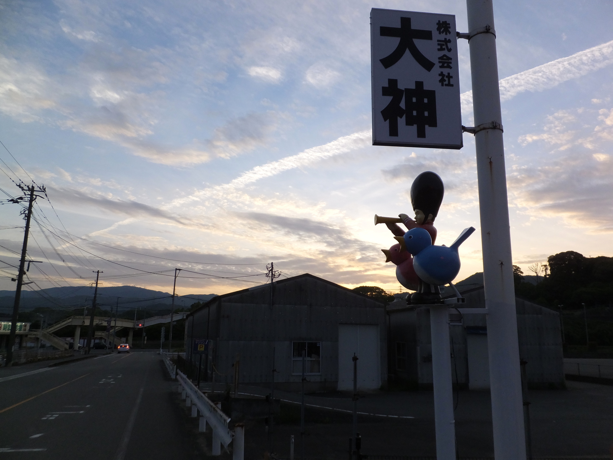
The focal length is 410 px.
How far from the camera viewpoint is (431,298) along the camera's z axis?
14.8ft

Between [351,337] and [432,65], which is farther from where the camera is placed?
[351,337]

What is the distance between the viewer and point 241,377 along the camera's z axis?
20453 millimetres

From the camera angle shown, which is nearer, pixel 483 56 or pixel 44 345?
pixel 483 56

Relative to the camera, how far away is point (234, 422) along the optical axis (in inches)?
503

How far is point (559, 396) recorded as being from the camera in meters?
20.3

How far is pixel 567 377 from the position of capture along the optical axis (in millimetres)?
27359

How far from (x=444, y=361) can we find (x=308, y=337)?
59.0 feet

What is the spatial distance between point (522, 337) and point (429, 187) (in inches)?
873

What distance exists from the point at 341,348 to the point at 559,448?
1276cm

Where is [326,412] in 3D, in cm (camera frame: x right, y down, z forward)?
(70, 645, 1435)

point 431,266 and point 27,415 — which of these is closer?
point 431,266

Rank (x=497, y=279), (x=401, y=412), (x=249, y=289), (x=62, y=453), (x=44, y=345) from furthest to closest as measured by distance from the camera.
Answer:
(x=44, y=345) → (x=249, y=289) → (x=401, y=412) → (x=62, y=453) → (x=497, y=279)

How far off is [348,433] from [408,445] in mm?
2016

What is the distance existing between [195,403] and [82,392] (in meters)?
8.99

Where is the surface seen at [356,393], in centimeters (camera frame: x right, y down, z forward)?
(77, 253, 630)

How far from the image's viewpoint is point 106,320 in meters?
72.4

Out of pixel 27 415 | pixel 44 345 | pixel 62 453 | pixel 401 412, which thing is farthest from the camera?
pixel 44 345

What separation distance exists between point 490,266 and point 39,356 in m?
48.6

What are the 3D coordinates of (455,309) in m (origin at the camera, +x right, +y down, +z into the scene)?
(1.57, 0.83, 4.28)

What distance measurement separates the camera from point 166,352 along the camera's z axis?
189 ft

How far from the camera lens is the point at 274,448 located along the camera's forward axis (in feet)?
32.6

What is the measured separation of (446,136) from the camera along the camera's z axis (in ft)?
13.7
